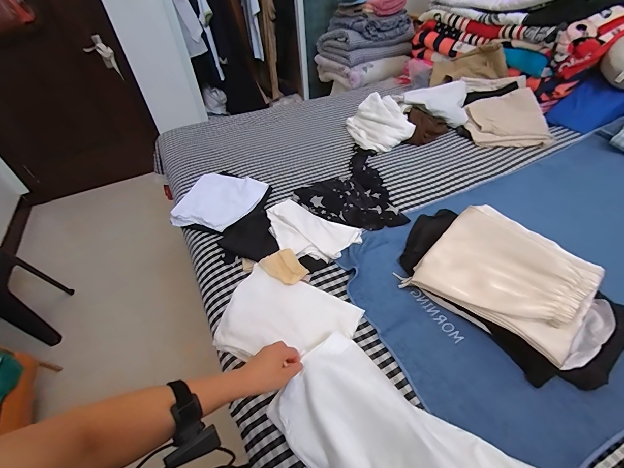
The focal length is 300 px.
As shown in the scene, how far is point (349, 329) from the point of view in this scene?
2.206ft

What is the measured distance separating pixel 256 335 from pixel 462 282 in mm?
497

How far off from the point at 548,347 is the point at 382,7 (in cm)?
238.2

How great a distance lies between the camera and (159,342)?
176.7 centimetres

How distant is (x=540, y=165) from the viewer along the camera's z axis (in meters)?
1.155

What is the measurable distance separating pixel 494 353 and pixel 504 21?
5.238ft

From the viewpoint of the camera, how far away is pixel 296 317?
0.708 meters

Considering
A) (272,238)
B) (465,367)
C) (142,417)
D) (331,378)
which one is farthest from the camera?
(272,238)

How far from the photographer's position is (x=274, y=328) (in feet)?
2.305

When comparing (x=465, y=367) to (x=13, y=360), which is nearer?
(x=465, y=367)

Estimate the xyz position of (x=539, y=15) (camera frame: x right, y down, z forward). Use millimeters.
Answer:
(998, -956, 1308)

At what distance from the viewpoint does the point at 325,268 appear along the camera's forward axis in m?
0.822

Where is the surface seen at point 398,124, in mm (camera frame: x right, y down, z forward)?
(373, -469, 1284)

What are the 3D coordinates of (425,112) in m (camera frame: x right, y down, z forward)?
(0.505, -0.543, 1.332)

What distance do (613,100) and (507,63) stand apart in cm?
46.2

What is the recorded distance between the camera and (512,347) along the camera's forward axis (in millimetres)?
629

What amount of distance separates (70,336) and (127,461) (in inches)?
62.24

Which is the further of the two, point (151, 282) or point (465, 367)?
point (151, 282)

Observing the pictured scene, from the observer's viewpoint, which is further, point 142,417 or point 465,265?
point 465,265

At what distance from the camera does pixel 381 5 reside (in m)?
2.108

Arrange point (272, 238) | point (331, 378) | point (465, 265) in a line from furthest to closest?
point (272, 238) > point (465, 265) > point (331, 378)

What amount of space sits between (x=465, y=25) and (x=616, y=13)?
614mm

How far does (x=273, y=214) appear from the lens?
0.884 metres
